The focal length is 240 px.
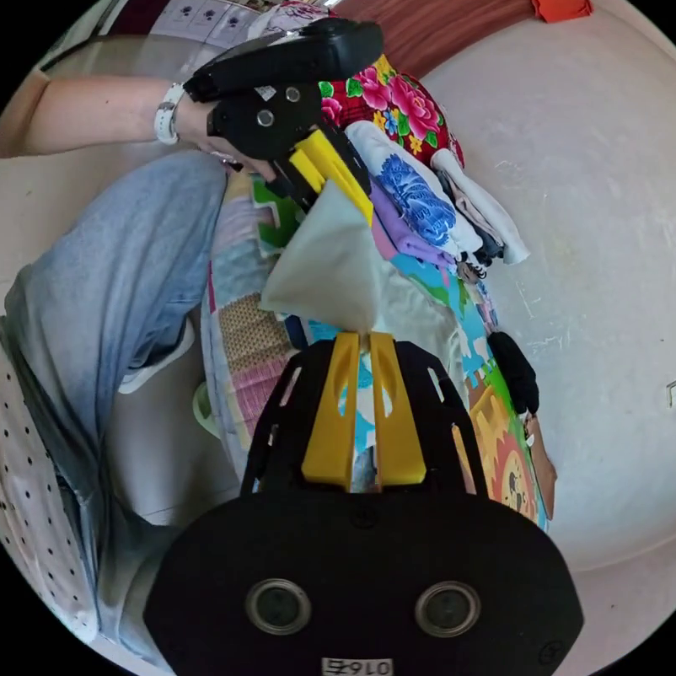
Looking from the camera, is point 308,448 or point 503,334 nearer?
point 308,448

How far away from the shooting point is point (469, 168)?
3.408 feet

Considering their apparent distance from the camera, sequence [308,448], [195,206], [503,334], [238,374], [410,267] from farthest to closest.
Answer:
[503,334], [410,267], [195,206], [238,374], [308,448]

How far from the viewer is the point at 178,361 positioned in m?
0.805

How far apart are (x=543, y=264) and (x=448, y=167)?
695mm

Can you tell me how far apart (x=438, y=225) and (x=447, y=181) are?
0.513 m

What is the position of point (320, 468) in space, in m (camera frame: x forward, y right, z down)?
(0.062, -0.005, 0.037)

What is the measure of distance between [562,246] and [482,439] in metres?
1.094

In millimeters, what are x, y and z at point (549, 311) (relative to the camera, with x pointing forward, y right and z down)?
(894, 1057, -133)

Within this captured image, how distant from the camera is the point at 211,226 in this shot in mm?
379

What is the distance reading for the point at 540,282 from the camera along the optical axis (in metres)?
0.905

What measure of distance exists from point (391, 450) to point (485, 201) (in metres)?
0.980

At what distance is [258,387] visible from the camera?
27.2 centimetres

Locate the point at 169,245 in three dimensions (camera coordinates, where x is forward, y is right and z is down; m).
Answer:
(0.315, -0.276, -0.145)

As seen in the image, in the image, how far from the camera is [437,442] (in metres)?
0.064

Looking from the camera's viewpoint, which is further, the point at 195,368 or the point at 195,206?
the point at 195,368

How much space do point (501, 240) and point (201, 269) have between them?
0.935m

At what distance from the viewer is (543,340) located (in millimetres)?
933

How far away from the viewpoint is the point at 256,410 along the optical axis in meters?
0.266

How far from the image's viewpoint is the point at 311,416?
0.076 metres

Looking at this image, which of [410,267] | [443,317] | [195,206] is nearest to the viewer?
[195,206]

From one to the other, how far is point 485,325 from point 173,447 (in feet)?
4.261

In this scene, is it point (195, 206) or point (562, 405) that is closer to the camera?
point (195, 206)
